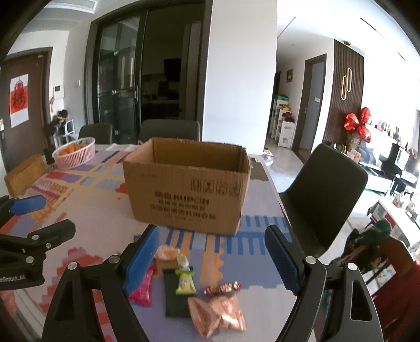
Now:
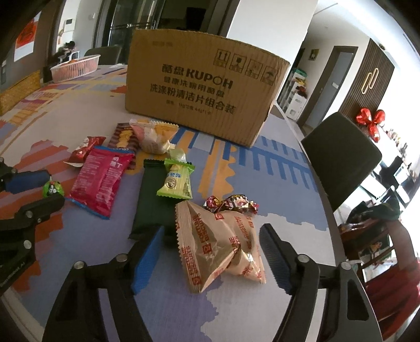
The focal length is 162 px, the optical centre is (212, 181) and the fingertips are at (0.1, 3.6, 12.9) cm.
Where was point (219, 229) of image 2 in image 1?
[211, 311]
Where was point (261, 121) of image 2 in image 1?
[238, 218]
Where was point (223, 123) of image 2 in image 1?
[210, 225]
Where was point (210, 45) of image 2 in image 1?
[184, 176]
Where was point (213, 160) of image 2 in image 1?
[208, 256]
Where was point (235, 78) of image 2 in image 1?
[210, 197]
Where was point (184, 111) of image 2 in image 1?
[180, 220]
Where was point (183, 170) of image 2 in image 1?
[188, 276]
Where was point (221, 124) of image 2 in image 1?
[209, 226]
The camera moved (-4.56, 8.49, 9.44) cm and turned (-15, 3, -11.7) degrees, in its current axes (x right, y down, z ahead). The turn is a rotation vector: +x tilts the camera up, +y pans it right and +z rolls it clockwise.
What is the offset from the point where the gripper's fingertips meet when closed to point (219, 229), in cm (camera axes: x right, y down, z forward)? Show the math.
In image 1: (211, 311)
Lens distortion: too large to triangulate
Estimated depth ≈ 10.2 cm
Right of the camera = (x - centre x) * depth / focal length = (219 - 212) * 10.2 / 162 = 0.4 cm
Down from the camera = (y - centre y) * depth / focal length = (229 - 181) * 10.2 / 162 = 3.0 cm
Offset = (right, down, depth) - fingertips = (0.4, 3.0, 10.2) - (0.1, 3.6, 12.9) = (0.3, -0.6, -2.7) cm
Between the fingers? maybe
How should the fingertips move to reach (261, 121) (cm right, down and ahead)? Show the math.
In image 1: (238, 218)
Lens distortion: too large to triangulate
Estimated depth ≈ 21.2 cm
Right of the camera ≈ 7.0 cm
Down from the camera ≈ -8.5 cm
Offset = (right, down, depth) - fingertips = (7.0, -8.5, 21.2) - (0.1, 3.6, 12.9) = (6.9, -12.1, 8.3) cm
Between the fingers? no
